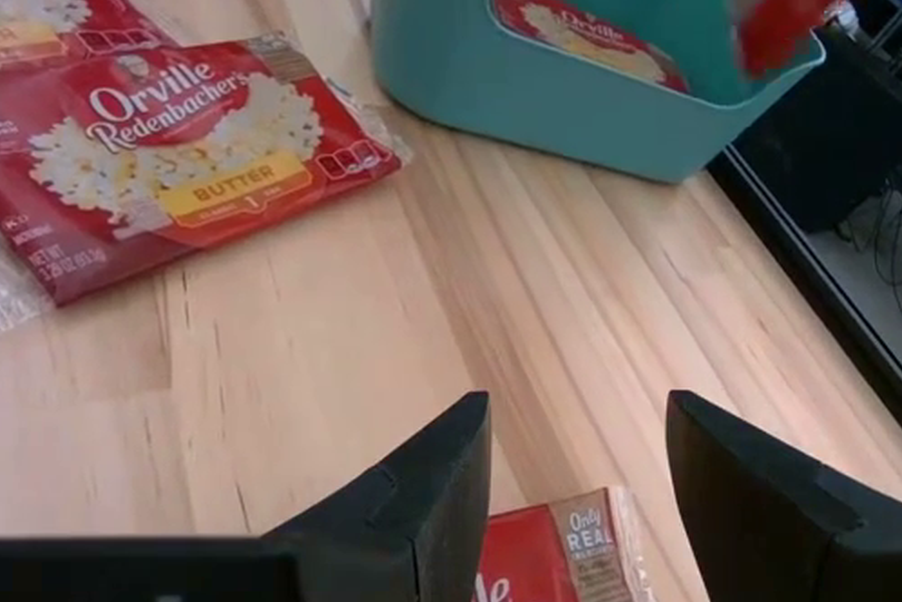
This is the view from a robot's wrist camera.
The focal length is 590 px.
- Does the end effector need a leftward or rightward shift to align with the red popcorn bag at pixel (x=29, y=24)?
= left
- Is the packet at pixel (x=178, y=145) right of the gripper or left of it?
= left
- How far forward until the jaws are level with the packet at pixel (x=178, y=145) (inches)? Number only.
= 6.2
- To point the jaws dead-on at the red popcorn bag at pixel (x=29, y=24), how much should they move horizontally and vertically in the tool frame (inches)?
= left 8.9, then up 3.2
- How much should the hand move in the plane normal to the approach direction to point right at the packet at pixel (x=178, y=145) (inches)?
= left 6.3, then up 1.3
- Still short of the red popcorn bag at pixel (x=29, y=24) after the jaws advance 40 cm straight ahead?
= no
